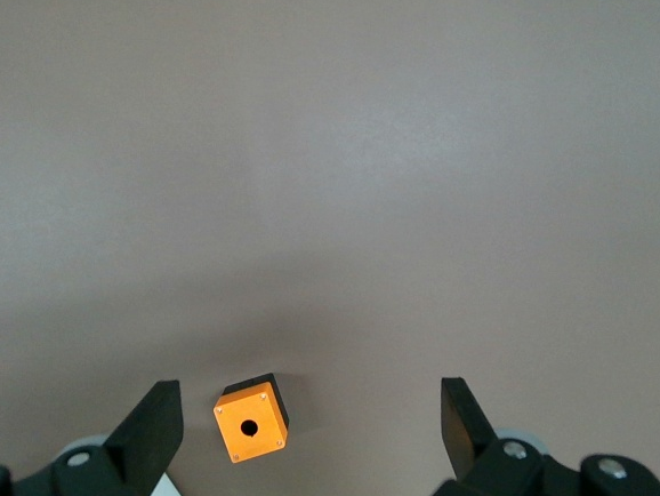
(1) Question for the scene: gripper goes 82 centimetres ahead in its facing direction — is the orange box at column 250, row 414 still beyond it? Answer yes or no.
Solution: no
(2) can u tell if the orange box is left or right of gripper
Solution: left
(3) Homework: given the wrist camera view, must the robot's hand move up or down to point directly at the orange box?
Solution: down
